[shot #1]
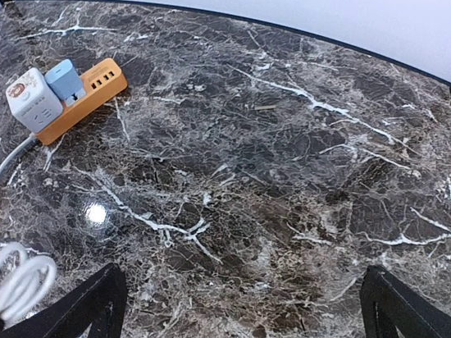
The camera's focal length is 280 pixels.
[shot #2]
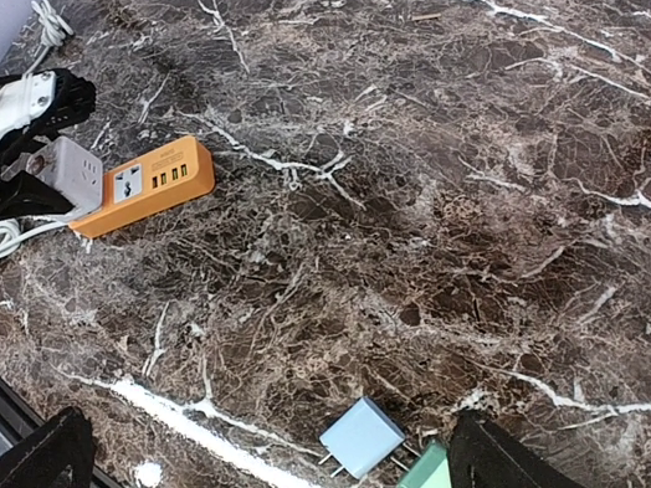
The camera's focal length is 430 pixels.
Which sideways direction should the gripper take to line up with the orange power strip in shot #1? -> left
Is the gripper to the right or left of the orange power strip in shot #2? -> right
